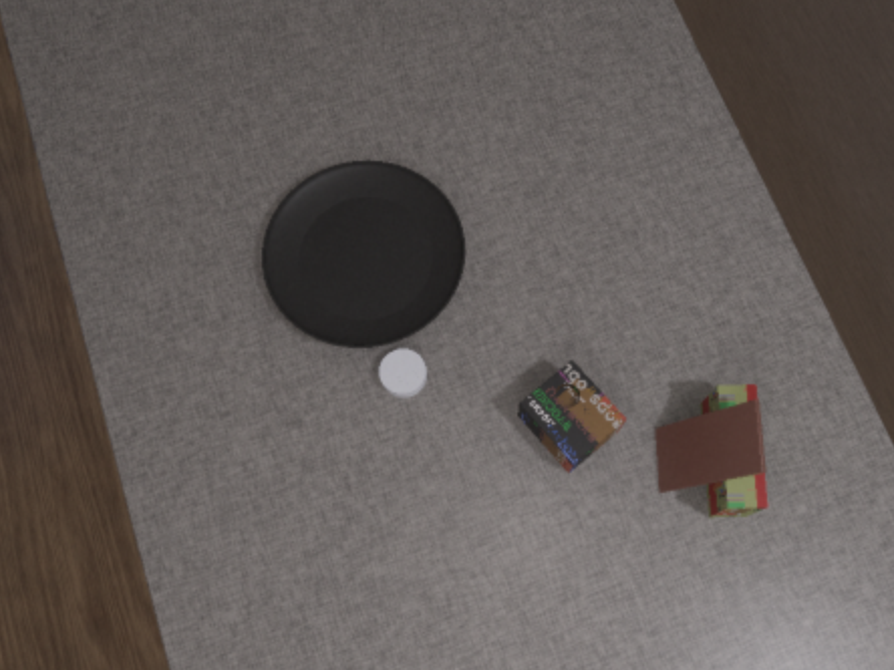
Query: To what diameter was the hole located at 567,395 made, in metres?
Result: 0.021 m.
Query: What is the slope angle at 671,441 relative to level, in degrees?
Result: 58 degrees.
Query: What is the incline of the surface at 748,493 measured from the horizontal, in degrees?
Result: 0 degrees.
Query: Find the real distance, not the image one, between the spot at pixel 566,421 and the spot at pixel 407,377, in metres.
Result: 0.145 m.
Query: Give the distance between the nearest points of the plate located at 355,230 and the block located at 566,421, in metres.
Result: 0.111 m.
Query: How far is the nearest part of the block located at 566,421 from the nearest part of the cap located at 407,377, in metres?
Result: 0.086 m.
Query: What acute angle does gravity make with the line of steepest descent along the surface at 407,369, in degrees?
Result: 90 degrees.
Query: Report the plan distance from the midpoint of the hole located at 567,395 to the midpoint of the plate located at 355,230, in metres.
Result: 0.228 m.
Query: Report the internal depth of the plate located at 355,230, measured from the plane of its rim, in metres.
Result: 0.012 m.
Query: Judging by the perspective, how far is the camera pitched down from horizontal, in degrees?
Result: 70 degrees.
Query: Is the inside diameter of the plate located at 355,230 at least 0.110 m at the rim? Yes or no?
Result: Yes.
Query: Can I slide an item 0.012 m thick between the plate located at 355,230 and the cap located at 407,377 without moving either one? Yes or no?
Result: No.
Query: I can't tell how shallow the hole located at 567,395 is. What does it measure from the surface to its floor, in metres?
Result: 0.009 m.
